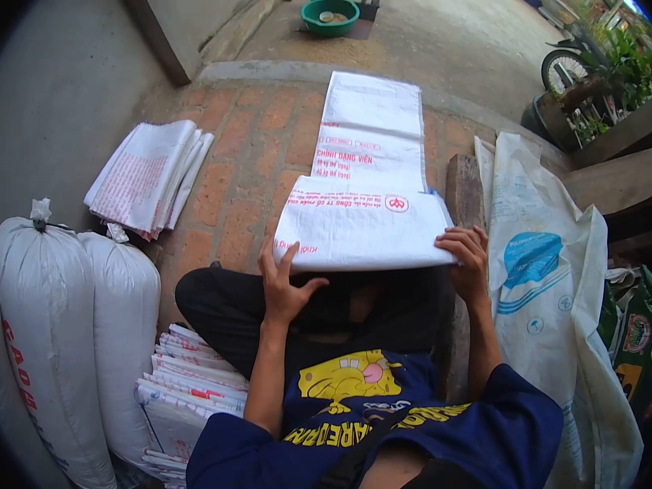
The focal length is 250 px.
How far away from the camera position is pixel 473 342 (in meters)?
0.38

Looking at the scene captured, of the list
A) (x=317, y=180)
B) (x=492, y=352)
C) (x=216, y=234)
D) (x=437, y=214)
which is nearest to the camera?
(x=492, y=352)

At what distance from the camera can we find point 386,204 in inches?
19.07

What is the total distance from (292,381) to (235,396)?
0.17 meters

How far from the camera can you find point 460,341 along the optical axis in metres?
0.51

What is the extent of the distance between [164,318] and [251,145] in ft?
1.91

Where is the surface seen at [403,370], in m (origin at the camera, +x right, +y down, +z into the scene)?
(0.140, 0.229, 0.398)

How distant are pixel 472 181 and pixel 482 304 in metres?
0.40

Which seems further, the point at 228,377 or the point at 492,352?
the point at 228,377

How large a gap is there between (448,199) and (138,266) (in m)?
0.83

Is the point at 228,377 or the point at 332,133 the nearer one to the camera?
the point at 228,377

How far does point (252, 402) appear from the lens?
381mm

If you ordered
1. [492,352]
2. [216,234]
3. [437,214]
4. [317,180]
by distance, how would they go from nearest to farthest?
[492,352]
[437,214]
[317,180]
[216,234]

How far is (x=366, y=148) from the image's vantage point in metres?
0.70

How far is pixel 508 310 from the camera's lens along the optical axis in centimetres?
47.7

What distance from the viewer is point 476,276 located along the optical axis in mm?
354

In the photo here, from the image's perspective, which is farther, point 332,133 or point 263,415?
point 332,133

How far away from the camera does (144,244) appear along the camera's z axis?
0.56 meters

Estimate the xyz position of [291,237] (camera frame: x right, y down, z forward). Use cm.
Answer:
(-6.4, -1.3, 46.2)

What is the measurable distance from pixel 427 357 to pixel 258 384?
35.5 centimetres

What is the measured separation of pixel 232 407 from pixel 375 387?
31.1cm

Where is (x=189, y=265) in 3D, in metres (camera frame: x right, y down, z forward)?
(-0.388, 0.060, 0.637)

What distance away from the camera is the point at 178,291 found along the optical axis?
45.0 cm
